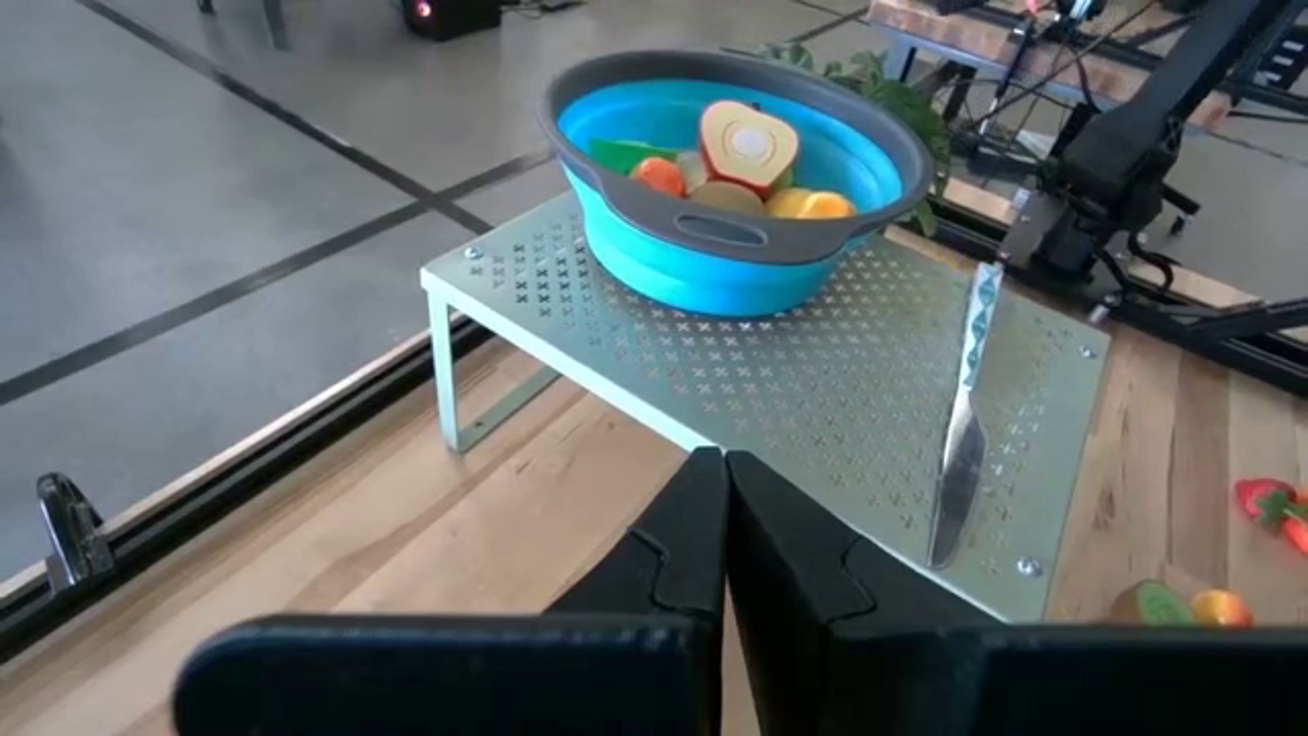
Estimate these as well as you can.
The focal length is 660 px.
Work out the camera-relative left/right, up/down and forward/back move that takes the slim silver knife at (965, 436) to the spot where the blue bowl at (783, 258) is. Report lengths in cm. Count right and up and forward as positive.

-9.4, +7.2, -5.3

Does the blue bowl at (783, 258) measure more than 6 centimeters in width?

yes

